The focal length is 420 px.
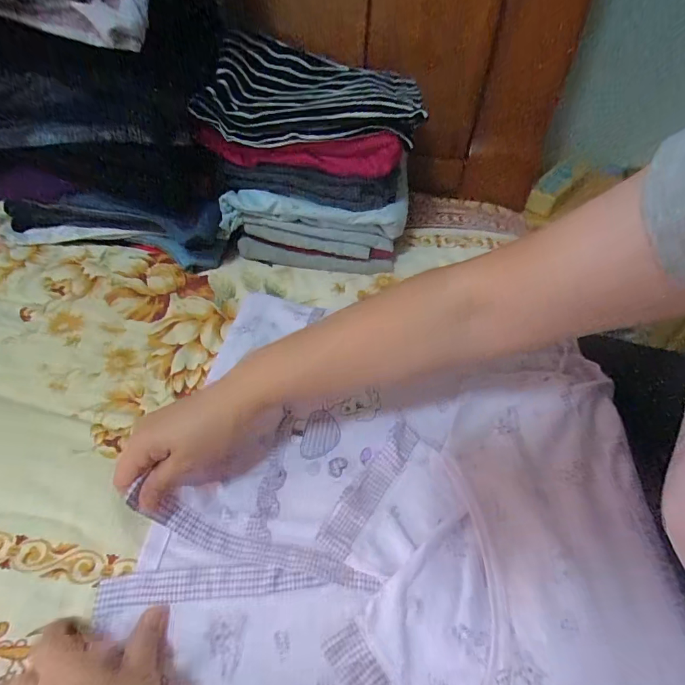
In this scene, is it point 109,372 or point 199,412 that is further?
point 109,372

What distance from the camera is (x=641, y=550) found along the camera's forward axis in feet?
1.12

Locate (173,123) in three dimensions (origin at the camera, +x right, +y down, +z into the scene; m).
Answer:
(-0.187, -0.243, 0.463)

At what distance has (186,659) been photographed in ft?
0.94

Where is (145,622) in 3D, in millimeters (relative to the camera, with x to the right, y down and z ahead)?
(-137, 194, 290)

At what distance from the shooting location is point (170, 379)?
466mm

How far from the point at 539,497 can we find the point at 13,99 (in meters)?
0.67

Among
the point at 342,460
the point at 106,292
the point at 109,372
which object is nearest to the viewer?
the point at 342,460

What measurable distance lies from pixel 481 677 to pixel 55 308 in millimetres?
564

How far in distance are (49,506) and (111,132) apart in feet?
1.32

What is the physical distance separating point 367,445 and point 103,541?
0.786 feet

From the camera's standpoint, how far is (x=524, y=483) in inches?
14.63

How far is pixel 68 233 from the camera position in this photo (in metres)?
0.58

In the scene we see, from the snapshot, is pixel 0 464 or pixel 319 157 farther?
pixel 319 157

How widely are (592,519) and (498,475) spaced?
0.08m

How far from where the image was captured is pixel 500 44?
0.58 m

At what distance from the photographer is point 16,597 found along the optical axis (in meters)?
0.31

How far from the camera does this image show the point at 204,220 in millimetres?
555

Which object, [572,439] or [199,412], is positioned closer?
[199,412]

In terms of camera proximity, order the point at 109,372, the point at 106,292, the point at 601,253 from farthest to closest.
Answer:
the point at 106,292, the point at 109,372, the point at 601,253

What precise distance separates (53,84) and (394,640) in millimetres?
608

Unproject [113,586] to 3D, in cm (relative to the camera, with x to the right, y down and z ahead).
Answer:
(-17.7, 18.8, 32.2)

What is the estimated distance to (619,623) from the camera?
0.998ft
